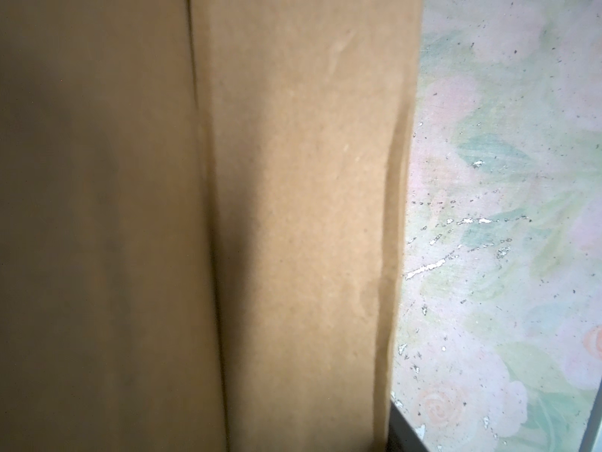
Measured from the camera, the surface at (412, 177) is 20.6 cm away.
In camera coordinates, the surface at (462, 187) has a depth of 20.0 cm.
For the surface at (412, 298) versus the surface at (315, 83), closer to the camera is the surface at (315, 83).
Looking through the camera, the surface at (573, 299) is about 19.1 cm away.
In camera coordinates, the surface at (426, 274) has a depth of 20.8 cm.
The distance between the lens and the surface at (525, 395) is 20.0 cm.
